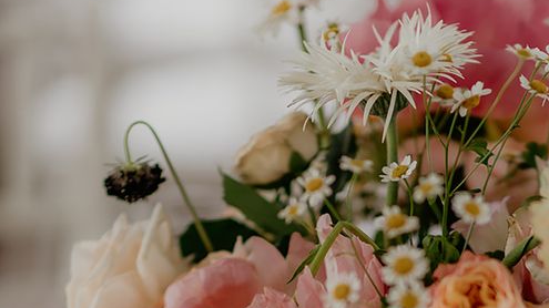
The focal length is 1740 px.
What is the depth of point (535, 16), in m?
0.97
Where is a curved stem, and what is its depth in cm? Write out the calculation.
Location: (174, 178)
Opposite edges: (133, 122), (213, 249)
Size in pixels = sqrt((213 - 133)**2 + (249 - 122)**2) = 150 px
True size ~ 8.5 cm
Distance = focal length * true size / size in pixels = 1740 * 8.5 / 150 = 98.6 cm
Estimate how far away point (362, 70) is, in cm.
83.2
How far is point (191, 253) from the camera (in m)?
1.00
